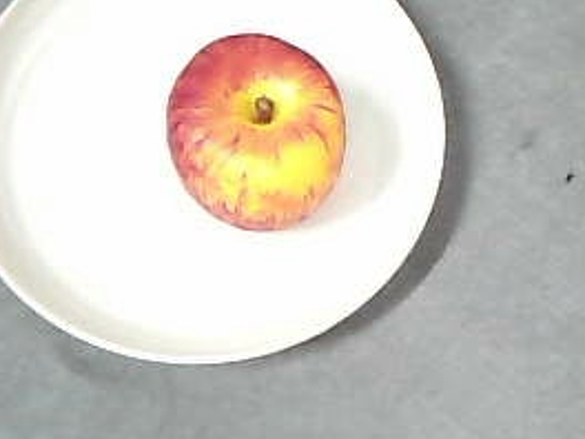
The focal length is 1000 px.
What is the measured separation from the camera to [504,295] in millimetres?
422

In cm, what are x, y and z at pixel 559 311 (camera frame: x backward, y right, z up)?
(-41.7, 11.4, -3.9)

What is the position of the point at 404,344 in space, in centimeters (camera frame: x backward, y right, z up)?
(-42.0, 4.7, -5.3)

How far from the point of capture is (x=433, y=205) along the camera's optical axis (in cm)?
44.0

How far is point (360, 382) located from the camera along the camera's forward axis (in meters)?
0.417

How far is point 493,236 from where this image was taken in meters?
0.432

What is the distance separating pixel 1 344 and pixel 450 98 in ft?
0.722

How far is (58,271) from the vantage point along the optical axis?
1.428 ft

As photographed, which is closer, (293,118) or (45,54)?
(293,118)

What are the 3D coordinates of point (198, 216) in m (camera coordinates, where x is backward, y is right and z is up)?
(-0.446, -0.040, 0.001)

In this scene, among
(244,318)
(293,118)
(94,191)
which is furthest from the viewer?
(94,191)

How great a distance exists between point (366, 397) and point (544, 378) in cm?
7.6

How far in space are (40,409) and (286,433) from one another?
0.101m

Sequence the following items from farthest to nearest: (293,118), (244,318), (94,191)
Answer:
(94,191) → (244,318) → (293,118)

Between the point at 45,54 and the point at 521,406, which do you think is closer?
the point at 521,406

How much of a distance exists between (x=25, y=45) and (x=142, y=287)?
0.118m

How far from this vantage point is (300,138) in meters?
0.390

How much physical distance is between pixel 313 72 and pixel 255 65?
0.072ft

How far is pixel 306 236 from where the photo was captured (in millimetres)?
437

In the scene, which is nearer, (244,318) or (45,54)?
(244,318)

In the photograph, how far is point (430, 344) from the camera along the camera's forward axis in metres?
0.419

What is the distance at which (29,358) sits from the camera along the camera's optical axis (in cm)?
43.6

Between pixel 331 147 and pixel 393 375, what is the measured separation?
0.325 ft
